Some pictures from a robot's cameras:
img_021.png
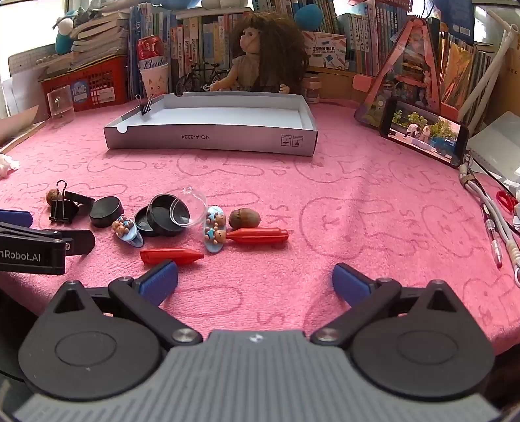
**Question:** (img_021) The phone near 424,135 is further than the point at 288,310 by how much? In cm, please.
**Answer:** roughly 20.5 centimetres

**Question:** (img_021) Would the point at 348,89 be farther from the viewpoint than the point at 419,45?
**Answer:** yes

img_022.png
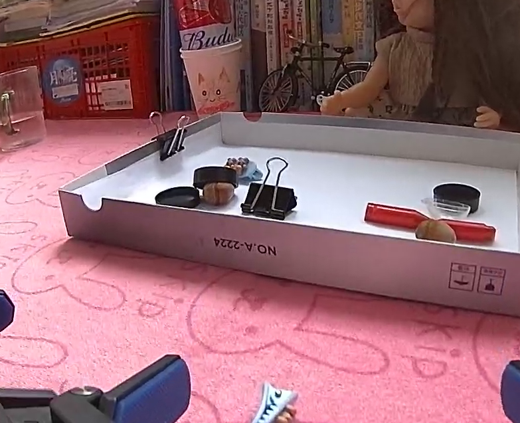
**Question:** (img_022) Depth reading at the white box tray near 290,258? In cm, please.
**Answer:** roughly 25.6 centimetres

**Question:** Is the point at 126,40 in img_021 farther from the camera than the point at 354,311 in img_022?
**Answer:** yes

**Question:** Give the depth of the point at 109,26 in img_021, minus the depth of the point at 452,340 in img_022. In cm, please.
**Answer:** 22.7 centimetres

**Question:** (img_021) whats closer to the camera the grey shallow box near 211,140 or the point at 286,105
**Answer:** the grey shallow box near 211,140

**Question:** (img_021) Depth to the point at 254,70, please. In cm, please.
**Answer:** roughly 49.1 centimetres

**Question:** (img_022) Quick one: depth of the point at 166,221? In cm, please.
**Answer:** roughly 28.6 centimetres

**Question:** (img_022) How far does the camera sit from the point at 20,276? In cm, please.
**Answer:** roughly 29.6 centimetres

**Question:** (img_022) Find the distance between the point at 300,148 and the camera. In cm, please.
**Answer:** roughly 47.7 centimetres

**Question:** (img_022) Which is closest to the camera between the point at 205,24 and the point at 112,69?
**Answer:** the point at 205,24

